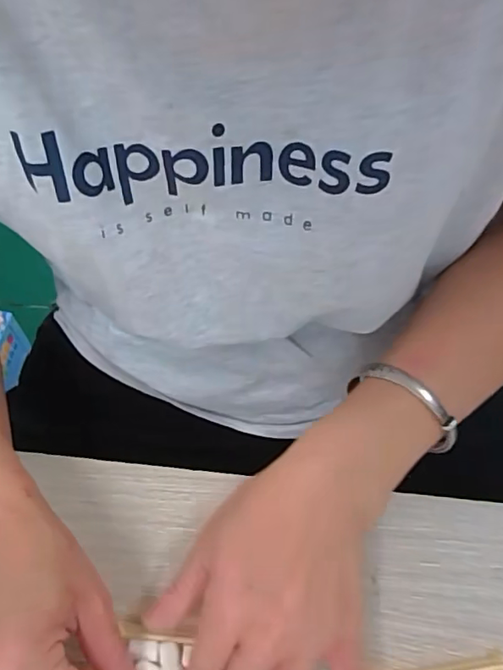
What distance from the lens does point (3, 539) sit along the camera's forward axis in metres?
0.23

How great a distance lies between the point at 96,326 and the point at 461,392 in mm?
239

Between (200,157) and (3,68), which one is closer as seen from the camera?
(3,68)

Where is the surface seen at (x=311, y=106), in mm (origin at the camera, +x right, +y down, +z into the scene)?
(21, -81, 211)

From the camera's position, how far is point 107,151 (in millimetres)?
224

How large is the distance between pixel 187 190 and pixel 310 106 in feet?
0.20

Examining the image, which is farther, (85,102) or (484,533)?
(484,533)

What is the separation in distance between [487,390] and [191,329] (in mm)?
164

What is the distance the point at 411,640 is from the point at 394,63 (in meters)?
0.28

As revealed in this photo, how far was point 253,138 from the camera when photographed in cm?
22.2

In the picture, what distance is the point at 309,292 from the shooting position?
0.860ft

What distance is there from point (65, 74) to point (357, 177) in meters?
0.11

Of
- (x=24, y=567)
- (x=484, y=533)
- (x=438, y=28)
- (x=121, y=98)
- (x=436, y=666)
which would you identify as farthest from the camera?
(x=484, y=533)

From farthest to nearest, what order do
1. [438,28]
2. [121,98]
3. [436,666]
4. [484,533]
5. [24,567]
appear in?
[484,533]
[436,666]
[24,567]
[121,98]
[438,28]

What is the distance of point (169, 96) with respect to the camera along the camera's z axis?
20.8 cm

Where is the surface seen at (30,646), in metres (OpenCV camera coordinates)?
(-0.095, 0.134, 0.208)

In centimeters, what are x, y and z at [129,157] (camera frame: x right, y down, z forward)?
(-5.1, -7.1, 22.9)

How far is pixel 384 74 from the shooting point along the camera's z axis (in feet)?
0.64

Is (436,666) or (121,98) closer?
(121,98)

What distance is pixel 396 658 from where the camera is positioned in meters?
0.28

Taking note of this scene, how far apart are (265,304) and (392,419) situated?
0.288ft

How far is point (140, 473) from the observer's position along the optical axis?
0.34 meters

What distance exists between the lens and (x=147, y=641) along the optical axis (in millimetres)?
269
